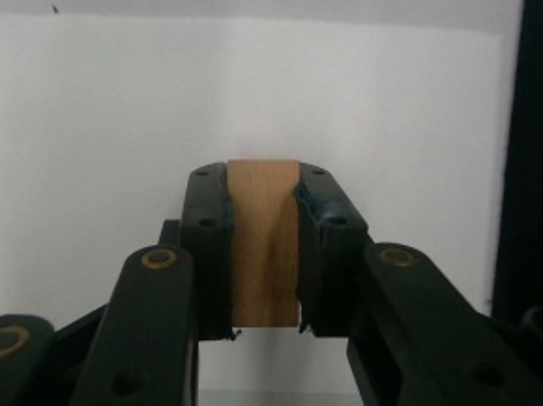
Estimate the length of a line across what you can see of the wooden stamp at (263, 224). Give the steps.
Real size ≈ 3.8 cm
Edge pixels: (263, 161), (263, 326)
Size in the image = 326 - 161 = 165 px
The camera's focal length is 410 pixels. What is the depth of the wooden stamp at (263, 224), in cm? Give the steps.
Distance = focal length · real size / size in the image = 410 · 3.8 / 165 = 9.4 cm
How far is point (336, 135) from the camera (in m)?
0.112
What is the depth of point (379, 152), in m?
0.112
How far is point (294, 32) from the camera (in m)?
0.110
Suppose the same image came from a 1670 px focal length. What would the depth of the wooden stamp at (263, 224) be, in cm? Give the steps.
Distance = focal length · real size / size in the image = 1670 · 3.8 / 165 = 38.5 cm
